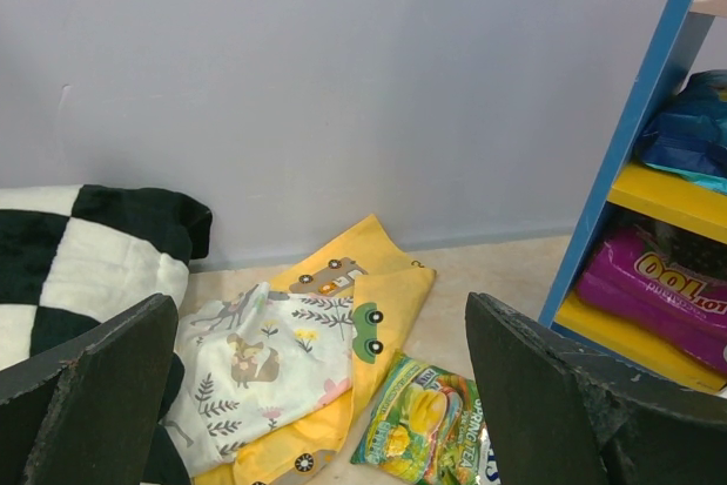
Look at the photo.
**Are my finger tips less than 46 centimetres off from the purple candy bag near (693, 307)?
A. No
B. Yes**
B

